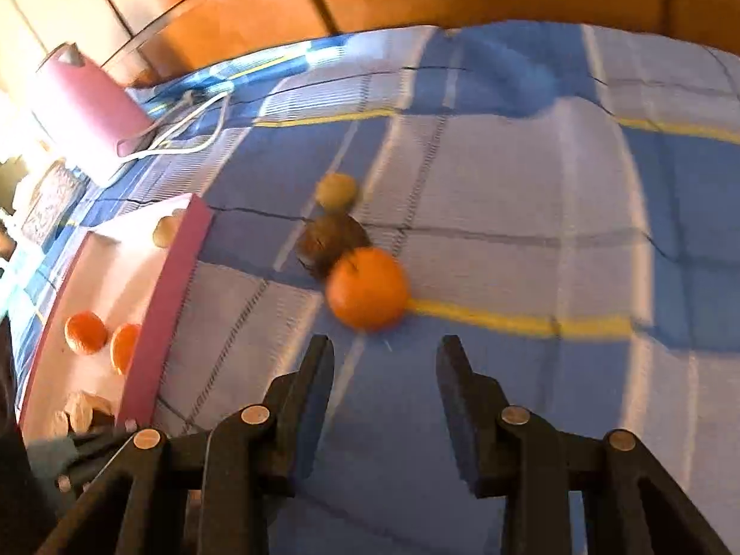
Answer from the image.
**Would you say the orange at (367,287) is wider than 2 cm?**
yes

**Depth comparison between the orange at (367,287) and the dark brown wrinkled fruit at (330,235): which is farther?**
dark brown wrinkled fruit

